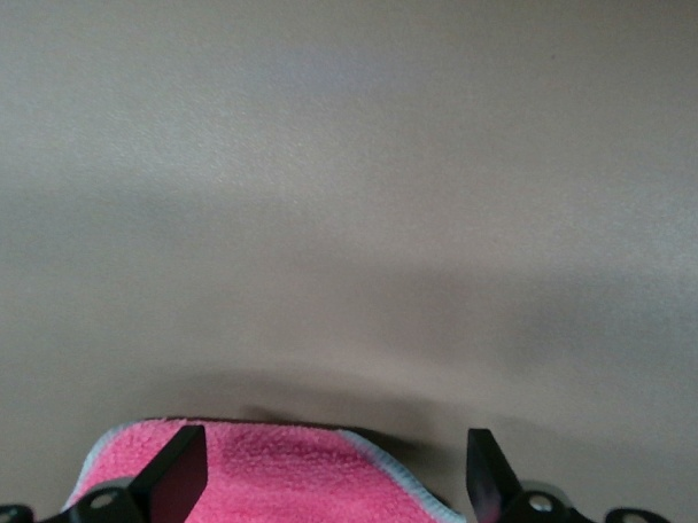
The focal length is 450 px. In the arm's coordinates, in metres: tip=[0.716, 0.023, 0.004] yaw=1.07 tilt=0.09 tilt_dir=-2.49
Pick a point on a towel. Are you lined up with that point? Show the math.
Towel: at (294, 488)
Spot straight below the gripper: (341, 438)
Offset right in the image ~ -0.017 m
Offset up in the image ~ -0.019 m
Image right, in the arm's axes = (cos(yaw), sin(yaw)) = (cos(1.07), sin(1.07)) = (0.480, 0.877)
Image up, in the arm's axes = (-sin(yaw), cos(yaw)) = (-0.877, 0.480)
Move = offset right * image right + offset up * image up = -0.017 * (0.480, 0.877) + (-0.019) * (-0.877, 0.480) = (0.009, -0.024) m
Target = tip + move = (0.716, 0.023) + (0.009, -0.024) = (0.725, -0.001) m
Length of the move = sqrt(0.009**2 + (-0.024)**2) = 0.026 m
Lined up (within 0.02 m)? 0.026 >= 0.02, so no
